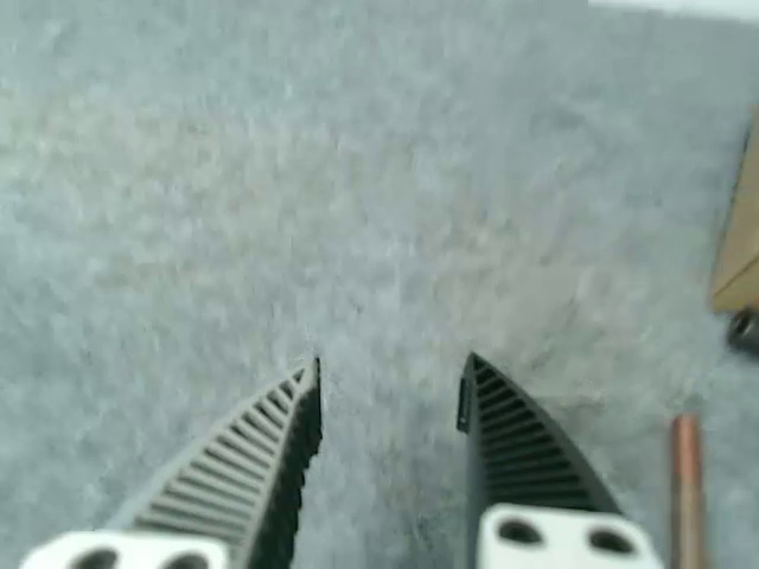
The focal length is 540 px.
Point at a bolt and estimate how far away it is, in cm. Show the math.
Position in the image: (684, 475)
Opposite edges: (671, 491), (703, 491)
Apparent size = 703 - 671 = 32 px
Physical size ≈ 1.1 cm
Distance from the camera = focal length · physical size / apparent size = 540 · 1.1 / 32 = 18.6 cm
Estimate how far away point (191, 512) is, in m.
0.08
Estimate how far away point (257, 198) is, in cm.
23.4
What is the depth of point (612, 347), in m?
0.22
